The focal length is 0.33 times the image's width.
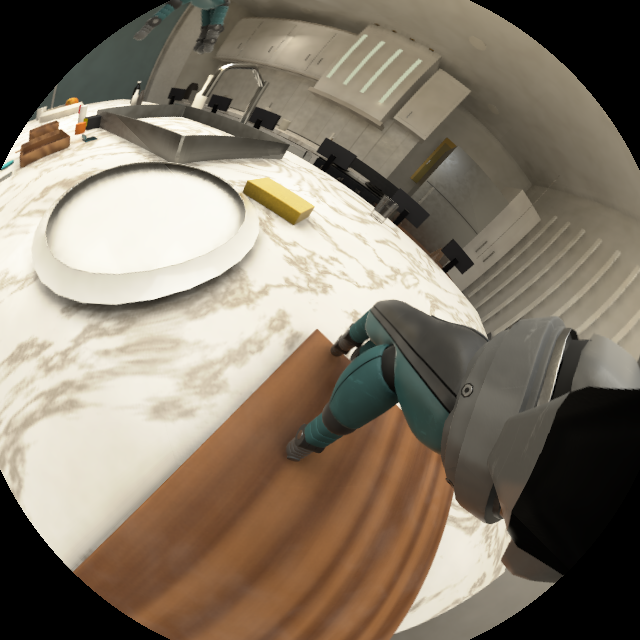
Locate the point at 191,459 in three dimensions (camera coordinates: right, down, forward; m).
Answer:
(-0.083, 0.090, 0.099)

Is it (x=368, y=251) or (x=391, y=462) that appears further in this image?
(x=368, y=251)

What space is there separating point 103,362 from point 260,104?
378.7cm

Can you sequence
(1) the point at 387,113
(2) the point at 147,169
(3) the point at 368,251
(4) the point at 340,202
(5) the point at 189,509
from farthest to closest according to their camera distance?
(1) the point at 387,113
(4) the point at 340,202
(3) the point at 368,251
(2) the point at 147,169
(5) the point at 189,509

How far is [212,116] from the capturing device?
562 millimetres

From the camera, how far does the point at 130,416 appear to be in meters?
0.100

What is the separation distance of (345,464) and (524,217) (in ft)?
10.419

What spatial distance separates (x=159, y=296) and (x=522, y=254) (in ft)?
10.144

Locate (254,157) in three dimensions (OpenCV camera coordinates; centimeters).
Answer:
(-20.7, -51.5, 51.5)

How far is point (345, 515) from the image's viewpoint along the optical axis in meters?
0.122

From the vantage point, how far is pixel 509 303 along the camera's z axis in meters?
1.608

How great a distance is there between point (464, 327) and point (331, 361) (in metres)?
0.153

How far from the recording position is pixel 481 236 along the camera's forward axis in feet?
6.417

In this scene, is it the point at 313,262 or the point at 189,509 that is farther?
the point at 313,262

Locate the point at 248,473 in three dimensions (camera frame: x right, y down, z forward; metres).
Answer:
(-0.049, 0.105, 0.114)

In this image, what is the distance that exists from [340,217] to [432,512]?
2.094ft

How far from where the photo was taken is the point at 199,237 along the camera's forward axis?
22.3cm

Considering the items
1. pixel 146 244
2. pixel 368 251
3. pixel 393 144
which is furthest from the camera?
pixel 393 144

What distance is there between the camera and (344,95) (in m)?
1.482

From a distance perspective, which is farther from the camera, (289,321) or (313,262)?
(313,262)

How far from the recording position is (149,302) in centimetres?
15.4

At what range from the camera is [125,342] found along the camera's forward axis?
12.4 cm

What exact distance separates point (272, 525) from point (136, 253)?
0.914 feet
